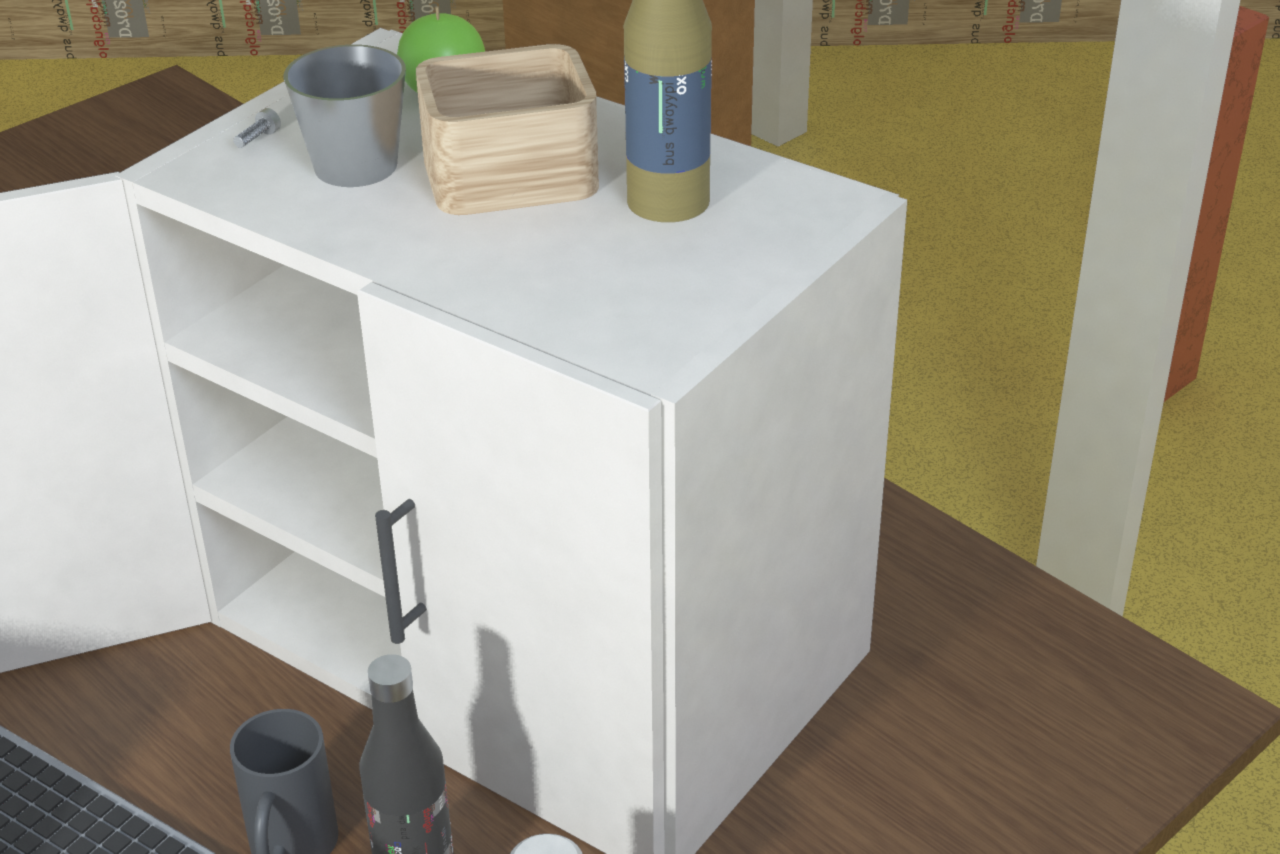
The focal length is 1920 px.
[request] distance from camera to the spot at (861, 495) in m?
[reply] 1.52
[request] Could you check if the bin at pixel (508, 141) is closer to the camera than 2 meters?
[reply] yes
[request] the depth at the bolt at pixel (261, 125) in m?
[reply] 1.46
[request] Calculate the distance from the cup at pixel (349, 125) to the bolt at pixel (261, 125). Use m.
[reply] 0.12
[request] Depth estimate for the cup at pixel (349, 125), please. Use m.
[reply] 1.37
